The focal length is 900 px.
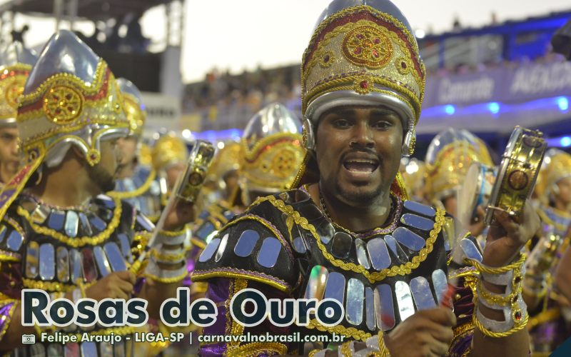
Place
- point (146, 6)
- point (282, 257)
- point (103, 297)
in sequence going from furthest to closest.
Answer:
point (146, 6), point (103, 297), point (282, 257)

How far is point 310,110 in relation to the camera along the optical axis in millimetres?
3156

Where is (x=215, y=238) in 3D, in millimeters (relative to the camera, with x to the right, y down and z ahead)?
(-237, 203, 3051)

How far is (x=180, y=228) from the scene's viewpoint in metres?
4.19

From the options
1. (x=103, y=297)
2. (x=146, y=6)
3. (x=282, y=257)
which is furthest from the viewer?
(x=146, y=6)

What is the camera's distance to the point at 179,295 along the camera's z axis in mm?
3650

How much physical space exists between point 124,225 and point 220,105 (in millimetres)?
24572

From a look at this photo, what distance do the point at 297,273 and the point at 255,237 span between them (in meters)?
0.18

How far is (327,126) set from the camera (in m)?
3.08

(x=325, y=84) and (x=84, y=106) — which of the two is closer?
(x=325, y=84)

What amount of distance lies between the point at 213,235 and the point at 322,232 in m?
0.39

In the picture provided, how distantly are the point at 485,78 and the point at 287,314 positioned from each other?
64.3 ft

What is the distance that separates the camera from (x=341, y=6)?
320 centimetres

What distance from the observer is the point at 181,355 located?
662cm

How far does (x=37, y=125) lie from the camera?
445 centimetres

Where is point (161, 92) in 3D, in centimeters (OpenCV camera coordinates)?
(-307, -213, 2245)

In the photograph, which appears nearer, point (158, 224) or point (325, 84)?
point (325, 84)

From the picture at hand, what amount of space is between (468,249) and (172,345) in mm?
2903

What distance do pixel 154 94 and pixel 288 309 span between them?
1881cm

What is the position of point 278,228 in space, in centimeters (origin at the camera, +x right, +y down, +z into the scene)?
(-2, 16, 298)

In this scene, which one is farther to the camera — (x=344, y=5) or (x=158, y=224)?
(x=158, y=224)

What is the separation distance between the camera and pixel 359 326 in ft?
9.45

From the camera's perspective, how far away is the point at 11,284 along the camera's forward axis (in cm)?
415
